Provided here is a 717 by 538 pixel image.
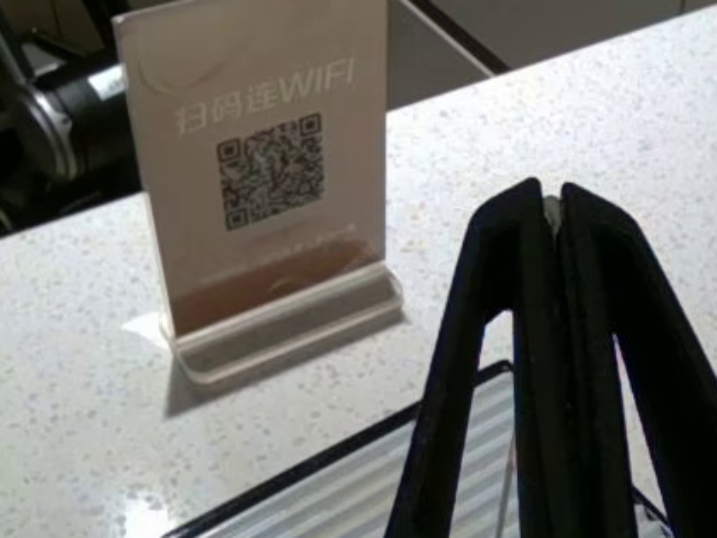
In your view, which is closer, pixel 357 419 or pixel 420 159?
pixel 357 419

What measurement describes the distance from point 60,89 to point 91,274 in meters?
0.78

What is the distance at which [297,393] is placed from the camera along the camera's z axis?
0.46 metres

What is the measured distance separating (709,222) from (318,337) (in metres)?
0.20

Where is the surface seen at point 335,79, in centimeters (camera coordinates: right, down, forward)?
(-0.7, -7.1, 42.4)

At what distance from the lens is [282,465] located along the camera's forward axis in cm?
43.1

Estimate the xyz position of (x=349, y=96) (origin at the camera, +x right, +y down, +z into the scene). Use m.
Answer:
(-0.002, -0.066, 0.432)

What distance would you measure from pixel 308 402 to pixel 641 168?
0.22 m

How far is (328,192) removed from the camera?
458 mm

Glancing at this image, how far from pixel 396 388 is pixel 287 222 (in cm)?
8.1

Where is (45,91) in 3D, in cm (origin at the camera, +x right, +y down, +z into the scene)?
(-33.1, -18.9, 122.9)

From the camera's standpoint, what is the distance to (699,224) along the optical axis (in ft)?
1.73

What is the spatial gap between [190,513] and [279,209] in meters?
0.12

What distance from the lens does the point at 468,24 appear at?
4.457 feet

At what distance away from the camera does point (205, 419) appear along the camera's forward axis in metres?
0.45

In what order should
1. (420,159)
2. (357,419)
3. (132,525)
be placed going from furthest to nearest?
(420,159) → (357,419) → (132,525)

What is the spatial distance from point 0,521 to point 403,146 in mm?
270

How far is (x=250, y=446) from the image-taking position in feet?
1.43

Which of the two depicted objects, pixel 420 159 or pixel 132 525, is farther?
pixel 420 159

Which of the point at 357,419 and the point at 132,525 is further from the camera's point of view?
the point at 357,419

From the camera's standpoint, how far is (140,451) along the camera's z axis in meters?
0.44

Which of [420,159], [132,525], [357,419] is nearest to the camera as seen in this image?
[132,525]

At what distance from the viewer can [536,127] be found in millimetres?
586
